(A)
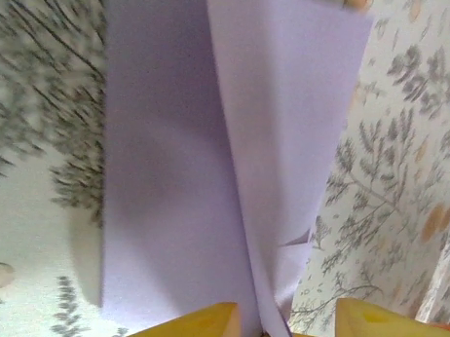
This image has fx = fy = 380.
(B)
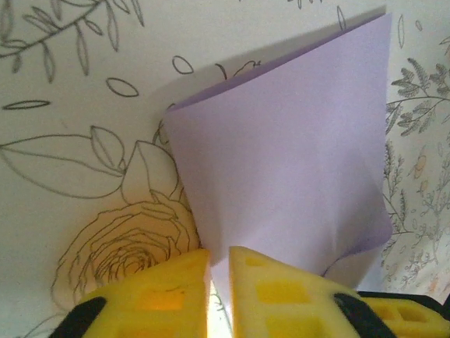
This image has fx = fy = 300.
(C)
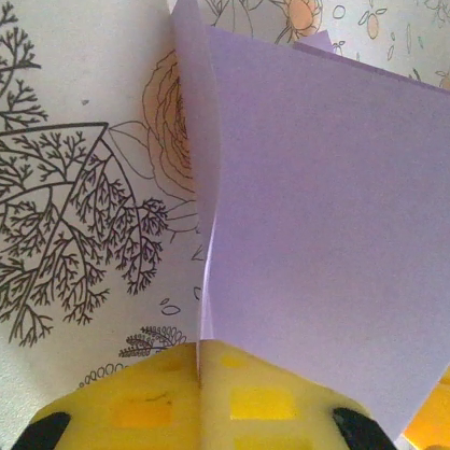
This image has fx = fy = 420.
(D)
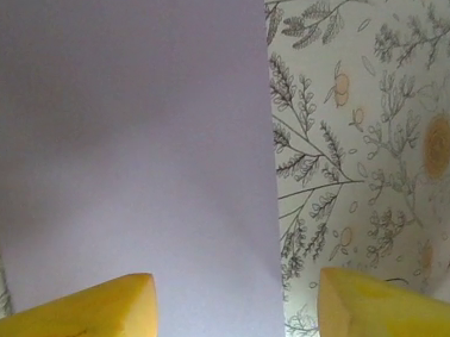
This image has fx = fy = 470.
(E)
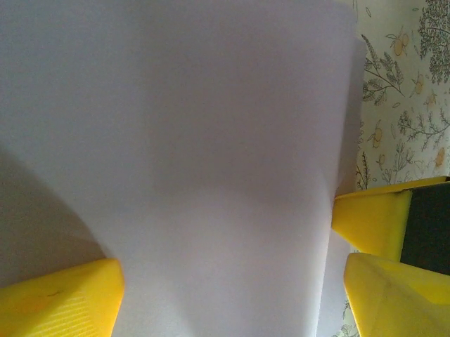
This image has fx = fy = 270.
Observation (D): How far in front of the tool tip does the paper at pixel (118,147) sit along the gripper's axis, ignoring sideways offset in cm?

roughly 4.2 cm

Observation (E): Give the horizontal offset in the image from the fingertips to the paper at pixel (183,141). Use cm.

1.9 cm to the left

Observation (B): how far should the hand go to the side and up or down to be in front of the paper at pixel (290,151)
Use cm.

2.4 cm to the right / 2.6 cm up

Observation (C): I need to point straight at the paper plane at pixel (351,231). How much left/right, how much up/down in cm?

3.8 cm to the right / 2.1 cm up

